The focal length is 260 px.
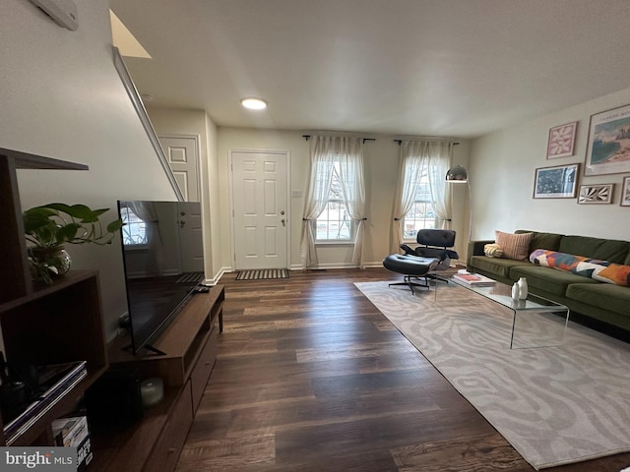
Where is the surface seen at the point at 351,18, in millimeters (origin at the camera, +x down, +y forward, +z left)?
(-1450, 1761, -245)

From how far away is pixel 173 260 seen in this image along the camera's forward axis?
1.73m

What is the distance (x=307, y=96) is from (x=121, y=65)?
76.5 inches

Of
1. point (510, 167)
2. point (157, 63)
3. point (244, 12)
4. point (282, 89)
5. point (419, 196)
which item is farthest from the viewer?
point (419, 196)

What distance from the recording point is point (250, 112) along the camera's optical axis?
3.58 m

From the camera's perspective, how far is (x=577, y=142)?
328 centimetres

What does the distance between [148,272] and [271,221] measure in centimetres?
328

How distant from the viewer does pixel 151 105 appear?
3398mm

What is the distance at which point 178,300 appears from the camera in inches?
70.0

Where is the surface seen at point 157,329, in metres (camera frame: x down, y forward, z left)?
(0.51, 1.43, 0.86)

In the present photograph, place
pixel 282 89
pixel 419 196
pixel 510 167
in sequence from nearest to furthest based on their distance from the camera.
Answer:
pixel 282 89
pixel 510 167
pixel 419 196

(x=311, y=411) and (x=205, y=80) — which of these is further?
(x=205, y=80)

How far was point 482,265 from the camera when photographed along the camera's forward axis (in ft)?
12.1

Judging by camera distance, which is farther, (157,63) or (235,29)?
(157,63)

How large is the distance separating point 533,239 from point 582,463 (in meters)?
3.11

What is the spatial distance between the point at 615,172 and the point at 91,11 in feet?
15.5

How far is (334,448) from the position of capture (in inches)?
52.4

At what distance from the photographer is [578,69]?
2.40 metres

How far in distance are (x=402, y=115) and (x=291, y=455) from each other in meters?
3.87

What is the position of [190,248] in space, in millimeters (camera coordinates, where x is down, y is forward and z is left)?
(96, 2068, 973)

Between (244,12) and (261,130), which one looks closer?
(244,12)

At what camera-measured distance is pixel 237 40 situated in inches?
79.5

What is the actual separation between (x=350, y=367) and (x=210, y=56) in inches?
109
